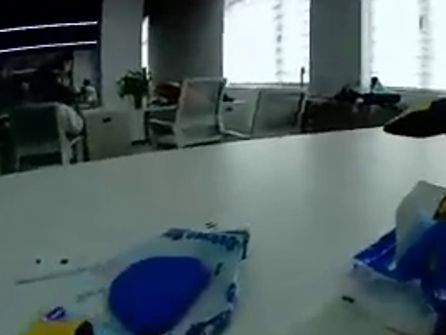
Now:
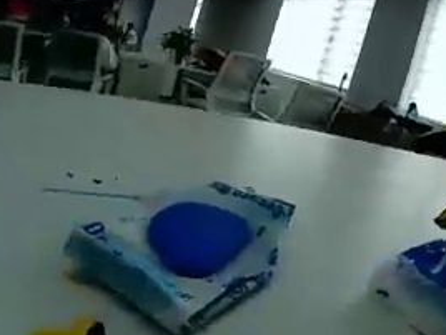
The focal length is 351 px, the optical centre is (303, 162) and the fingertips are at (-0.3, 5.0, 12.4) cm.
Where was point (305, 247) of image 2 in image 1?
[270, 269]
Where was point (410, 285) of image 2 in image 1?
[373, 286]
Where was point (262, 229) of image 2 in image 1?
[219, 265]
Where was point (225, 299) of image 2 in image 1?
out of view
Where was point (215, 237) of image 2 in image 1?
[172, 287]
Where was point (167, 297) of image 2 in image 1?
out of view
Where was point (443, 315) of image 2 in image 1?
[414, 309]
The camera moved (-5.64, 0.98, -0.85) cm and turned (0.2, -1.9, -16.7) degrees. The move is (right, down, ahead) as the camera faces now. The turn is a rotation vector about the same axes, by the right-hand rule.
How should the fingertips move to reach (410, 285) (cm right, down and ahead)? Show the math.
In image 1: (373, 286)
Lens distortion: too large to triangulate
Depth ~ 26.7 cm
Right of the camera ~ 8.8 cm
Down from the camera ~ 10.1 cm
Offset = (right, down, depth) - fingertips = (8.8, 10.1, 26.7) - (-0.3, 5.0, 12.4) = (9.1, 5.1, 14.3) cm
Between the fingers? no
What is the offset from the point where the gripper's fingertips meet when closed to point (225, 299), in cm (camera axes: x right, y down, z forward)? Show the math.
In image 1: out of view, so can't triangulate
Depth ~ 22.0 cm
Right of the camera ~ -5.2 cm
Down from the camera ~ 9.2 cm
Offset = (right, down, depth) - fingertips = (-5.2, 9.2, 22.0) - (-0.3, 5.0, 12.4) = (-4.9, 4.2, 9.6) cm
Between the fingers? no
